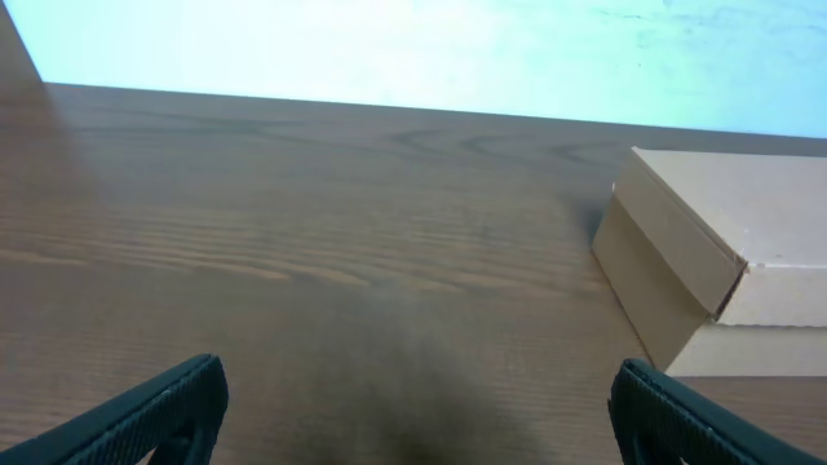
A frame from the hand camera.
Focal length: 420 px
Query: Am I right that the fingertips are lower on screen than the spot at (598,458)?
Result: No
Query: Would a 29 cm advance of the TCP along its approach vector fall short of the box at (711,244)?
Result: No
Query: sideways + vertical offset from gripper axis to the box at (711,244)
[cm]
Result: right 16.2, down 3.4
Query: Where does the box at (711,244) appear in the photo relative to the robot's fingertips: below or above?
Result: Above
